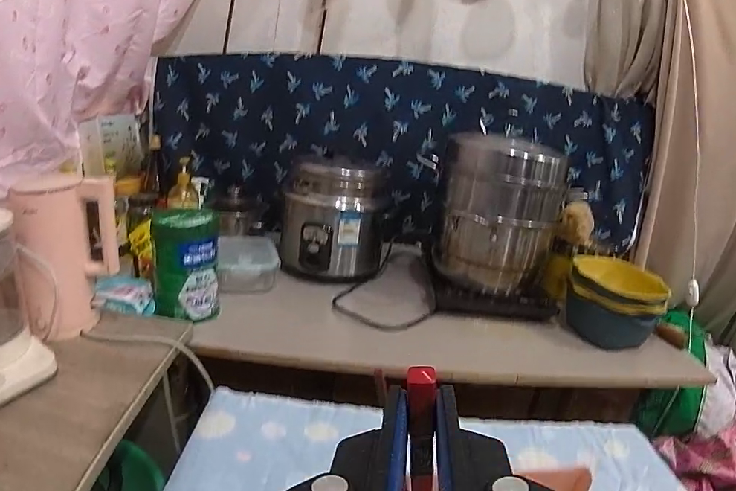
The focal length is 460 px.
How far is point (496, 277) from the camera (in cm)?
95.9
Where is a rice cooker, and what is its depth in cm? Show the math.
Pixel: (334, 200)
Endpoints: (329, 279), (338, 158)
Span in the image = sqrt((338 - 329)^2 + (279 - 158)^2) = 121 px
Real span: about 26.4 cm
Distance from the camera = focal length * real span / span in the image = 460 * 26.4 / 121 = 100.4 cm
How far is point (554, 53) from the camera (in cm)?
124.0
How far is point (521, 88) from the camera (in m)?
1.157
